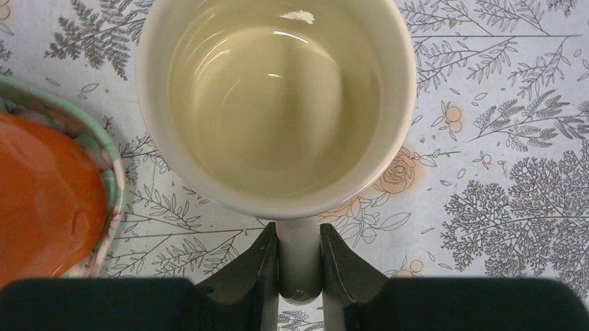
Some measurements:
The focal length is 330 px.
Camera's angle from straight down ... 6 degrees
